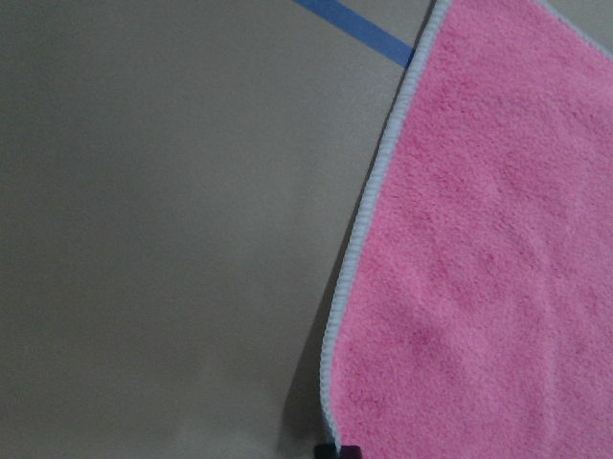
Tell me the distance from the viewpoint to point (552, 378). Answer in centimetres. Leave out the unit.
20.4

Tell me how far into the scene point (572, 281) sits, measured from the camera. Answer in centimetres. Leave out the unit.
21.0

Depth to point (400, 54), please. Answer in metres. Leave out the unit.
0.191

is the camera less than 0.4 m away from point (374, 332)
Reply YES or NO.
YES

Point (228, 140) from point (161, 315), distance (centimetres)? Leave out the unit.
6.8

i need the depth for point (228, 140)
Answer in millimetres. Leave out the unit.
165

